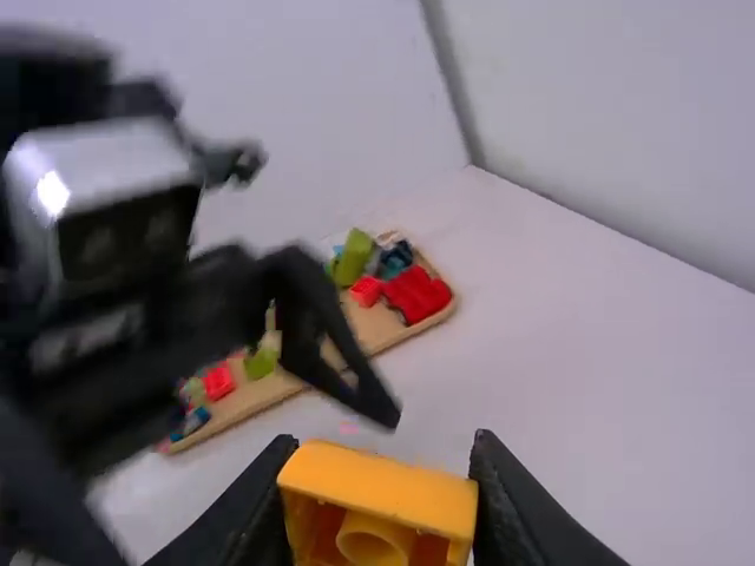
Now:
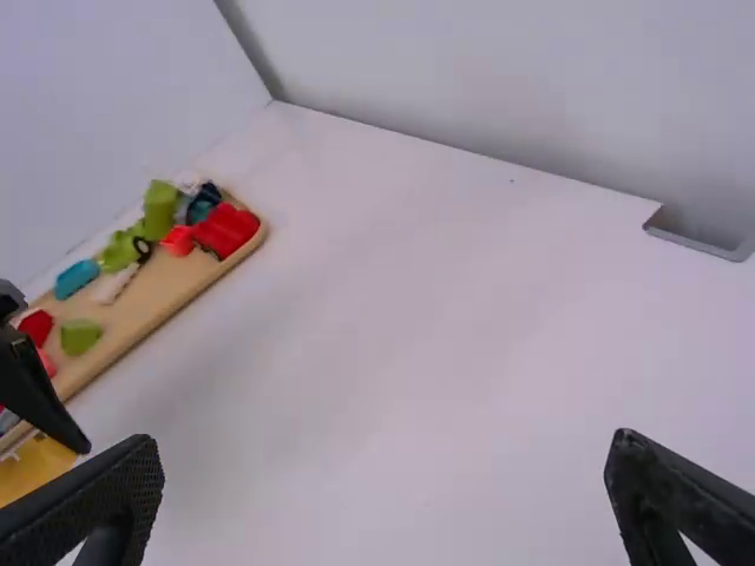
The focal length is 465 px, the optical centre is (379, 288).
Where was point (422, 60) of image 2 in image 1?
[675, 165]
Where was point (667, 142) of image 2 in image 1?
out of view
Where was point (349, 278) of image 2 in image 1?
[549, 389]
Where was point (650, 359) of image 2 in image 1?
out of view
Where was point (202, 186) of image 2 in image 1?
[397, 244]
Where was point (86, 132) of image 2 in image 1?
[303, 170]
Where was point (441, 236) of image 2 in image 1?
[672, 371]
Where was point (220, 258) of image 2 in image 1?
[406, 323]
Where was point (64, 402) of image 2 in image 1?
[236, 422]
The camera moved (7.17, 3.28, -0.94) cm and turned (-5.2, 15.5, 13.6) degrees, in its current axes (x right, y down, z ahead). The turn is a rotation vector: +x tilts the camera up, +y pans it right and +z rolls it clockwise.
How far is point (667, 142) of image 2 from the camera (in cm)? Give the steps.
Match in image 1: out of view, so can't triangulate
Estimated depth ≈ 32.2 cm
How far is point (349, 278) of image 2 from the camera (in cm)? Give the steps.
Match in image 1: (549, 389)
Lens distortion: small
With the camera's turn undone = (549, 389) rotated by (5.2, -15.5, -13.6) degrees = (429, 316)
Parallax in x = 429 − 349 = 80 px
Pixels from centre = 429 − 379 = 50 px
Depth = (focal length × move right − pixels from centre × move ahead) / parallax = (465 × 7.17 − 50 × (-0.94)) / 80 = (3334.05 − (-47)) / 80 = 3381.05 / 80 = 42.3 cm
